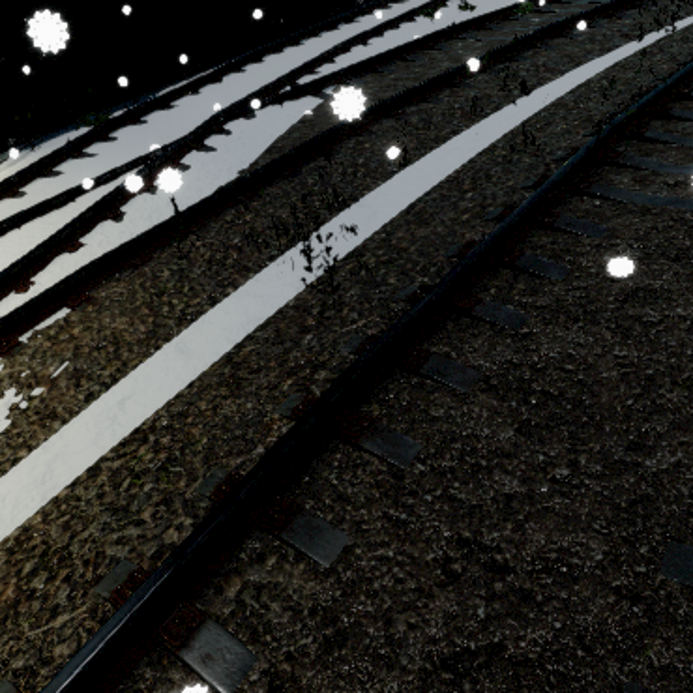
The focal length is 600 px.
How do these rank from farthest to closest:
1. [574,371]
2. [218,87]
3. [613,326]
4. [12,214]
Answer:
1. [218,87]
2. [12,214]
3. [613,326]
4. [574,371]

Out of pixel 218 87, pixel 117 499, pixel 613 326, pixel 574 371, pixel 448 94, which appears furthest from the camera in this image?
pixel 218 87

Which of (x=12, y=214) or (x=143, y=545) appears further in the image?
(x=12, y=214)

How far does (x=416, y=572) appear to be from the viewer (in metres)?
2.63

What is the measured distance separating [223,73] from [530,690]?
12154 millimetres

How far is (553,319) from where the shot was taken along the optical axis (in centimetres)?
404

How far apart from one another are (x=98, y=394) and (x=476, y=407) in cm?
248

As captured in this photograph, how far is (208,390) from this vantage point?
3.87 m

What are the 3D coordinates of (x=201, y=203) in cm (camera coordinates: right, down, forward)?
(-148, -145, 585)

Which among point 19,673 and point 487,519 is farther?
point 487,519

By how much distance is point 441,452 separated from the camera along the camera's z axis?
3.17 metres

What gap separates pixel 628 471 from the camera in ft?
9.86

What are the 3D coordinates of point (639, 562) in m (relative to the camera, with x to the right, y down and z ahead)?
(1.13, 0.86, 2.62)

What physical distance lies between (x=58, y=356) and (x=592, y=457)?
354 cm

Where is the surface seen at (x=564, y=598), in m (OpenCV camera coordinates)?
(0.82, 0.97, 2.51)

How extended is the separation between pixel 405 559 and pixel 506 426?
0.98 m

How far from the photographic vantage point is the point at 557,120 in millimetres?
7346

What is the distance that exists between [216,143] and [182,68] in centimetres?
798

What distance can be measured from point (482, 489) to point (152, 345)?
8.63ft

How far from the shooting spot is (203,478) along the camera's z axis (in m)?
3.12

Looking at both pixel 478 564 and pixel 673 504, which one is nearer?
pixel 478 564

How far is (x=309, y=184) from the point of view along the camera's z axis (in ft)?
21.5

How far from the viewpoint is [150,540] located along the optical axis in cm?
280
